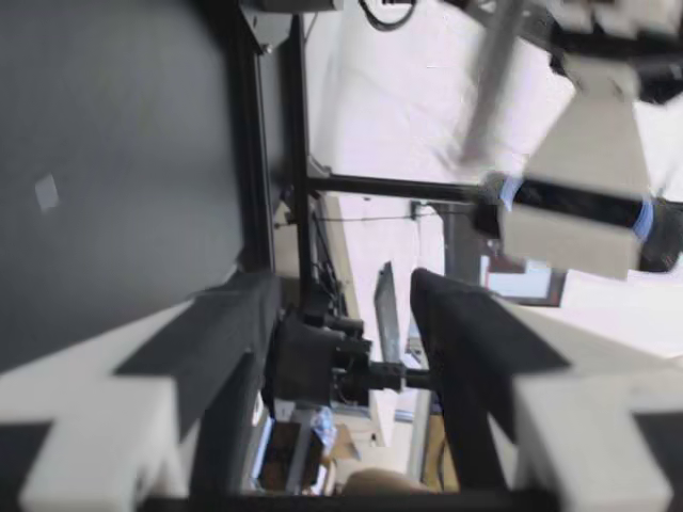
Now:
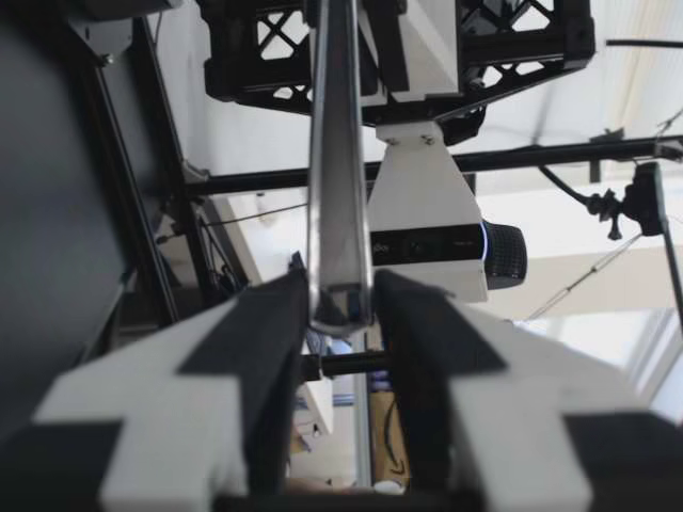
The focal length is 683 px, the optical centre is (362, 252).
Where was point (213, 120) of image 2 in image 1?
[341, 122]
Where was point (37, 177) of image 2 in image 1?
[189, 148]
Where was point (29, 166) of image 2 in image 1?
[184, 137]
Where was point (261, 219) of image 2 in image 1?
[364, 223]
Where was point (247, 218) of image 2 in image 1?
[351, 220]
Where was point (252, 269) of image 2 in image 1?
[346, 269]
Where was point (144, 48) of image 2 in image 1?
[296, 43]
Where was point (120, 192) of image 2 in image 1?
[251, 174]
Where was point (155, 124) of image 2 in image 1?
[291, 116]
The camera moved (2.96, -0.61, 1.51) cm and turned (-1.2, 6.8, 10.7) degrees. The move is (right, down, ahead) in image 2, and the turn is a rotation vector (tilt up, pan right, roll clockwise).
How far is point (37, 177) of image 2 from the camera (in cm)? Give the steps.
Same point in image 1: (189, 148)
Lens distortion: small
Corrected for the turn = (189, 148) rotated by (1.2, -6.8, -10.7) degrees = (81, 172)
Parallax in x = 81 - 37 = 44 px
Pixels from centre = 81 - 362 = -281 px
Depth = (focal length * move right - pixels from centre * move ahead) / parallax = (683 * 2.96 - (-281) * 1.51) / 44 = (2021.68 - (-424.31)) / 44 = 2445.99 / 44 = 55.6 cm
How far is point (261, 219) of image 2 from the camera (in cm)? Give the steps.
Same point in image 1: (364, 223)
Lens distortion: small
Corrected for the turn = (364, 223) rotated by (1.2, -6.8, -10.7) degrees = (276, 216)
Parallax in x = 276 - 261 = 15 px
Pixels from centre = 276 - 362 = -86 px
Depth = (focal length * move right - pixels from centre * move ahead) / parallax = (683 * 2.96 - (-86) * 1.51) / 15 = (2021.68 - (-129.86)) / 15 = 2151.54 / 15 = 143.4 cm
